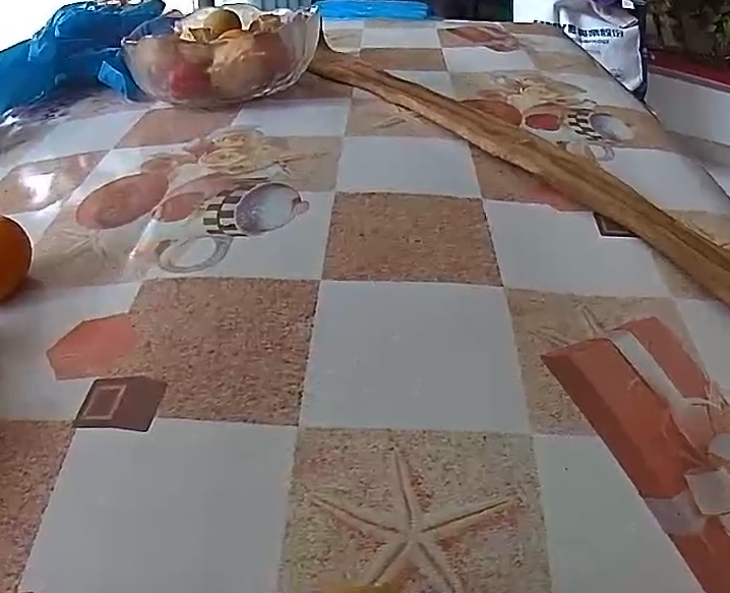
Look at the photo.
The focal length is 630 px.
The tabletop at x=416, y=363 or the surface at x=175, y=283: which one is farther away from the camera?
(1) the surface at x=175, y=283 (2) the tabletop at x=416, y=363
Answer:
1
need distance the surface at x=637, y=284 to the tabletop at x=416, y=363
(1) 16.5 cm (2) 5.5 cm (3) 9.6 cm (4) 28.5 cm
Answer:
3
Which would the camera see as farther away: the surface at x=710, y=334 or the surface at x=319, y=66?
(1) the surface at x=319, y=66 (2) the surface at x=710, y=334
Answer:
1
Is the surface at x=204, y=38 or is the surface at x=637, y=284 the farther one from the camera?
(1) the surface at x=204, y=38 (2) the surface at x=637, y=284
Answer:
1
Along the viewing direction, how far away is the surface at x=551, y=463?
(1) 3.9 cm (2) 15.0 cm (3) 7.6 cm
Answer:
2
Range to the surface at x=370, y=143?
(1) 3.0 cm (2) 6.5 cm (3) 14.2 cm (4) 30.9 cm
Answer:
4
